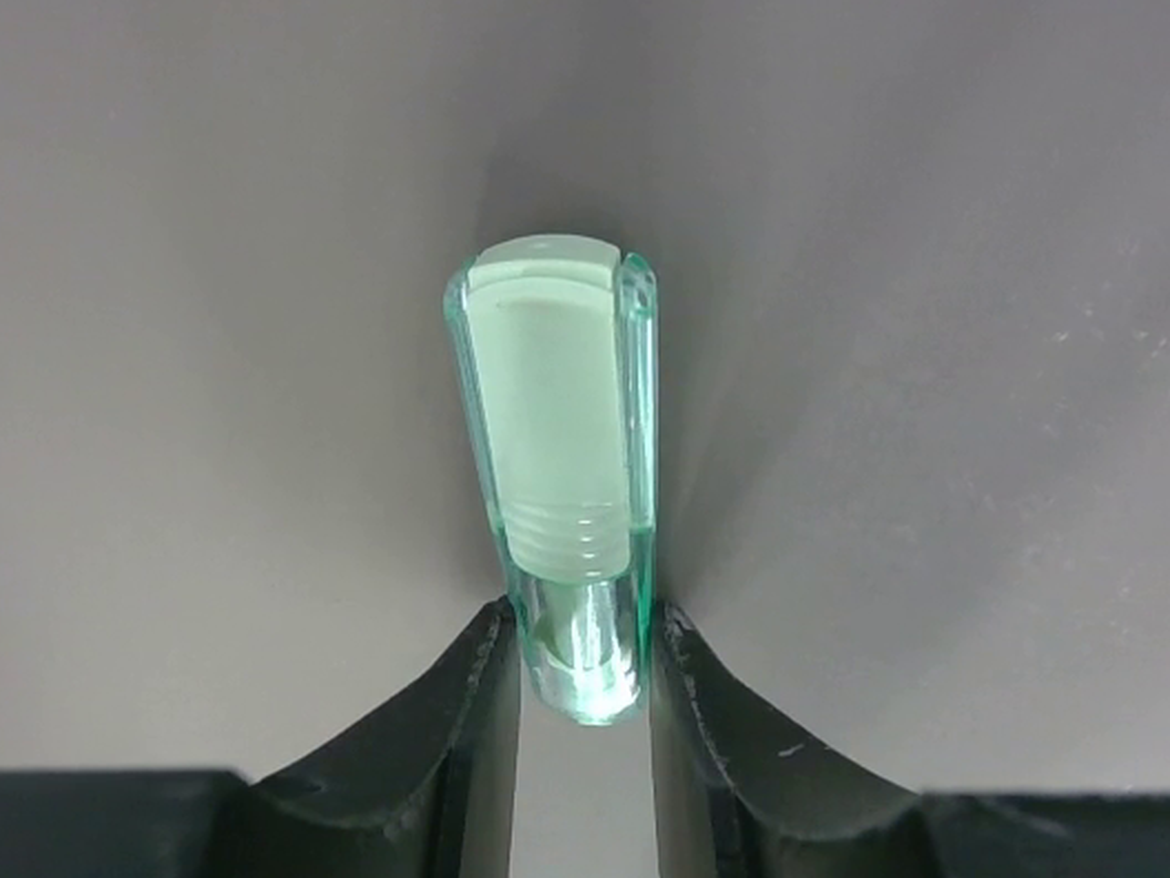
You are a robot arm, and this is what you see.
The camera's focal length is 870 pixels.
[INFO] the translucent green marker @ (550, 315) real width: 2.5 centimeters
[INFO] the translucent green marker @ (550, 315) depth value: 11.0 centimeters
